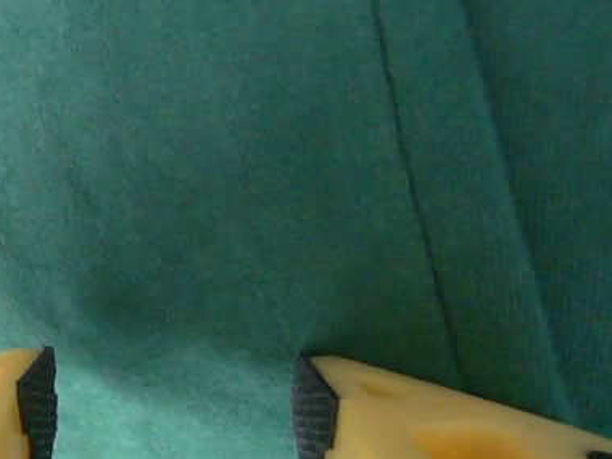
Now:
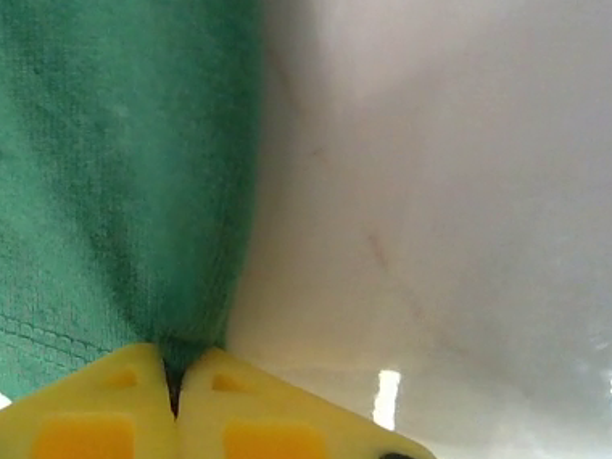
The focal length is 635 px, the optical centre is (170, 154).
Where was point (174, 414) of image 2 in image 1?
on the gripper
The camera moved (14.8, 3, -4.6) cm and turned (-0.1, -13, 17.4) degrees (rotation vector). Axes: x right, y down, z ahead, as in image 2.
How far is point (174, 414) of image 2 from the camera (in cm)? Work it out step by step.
Same point in image 1: it moves with the camera, so can't triangulate
Depth by eye ≈ 7.2 cm
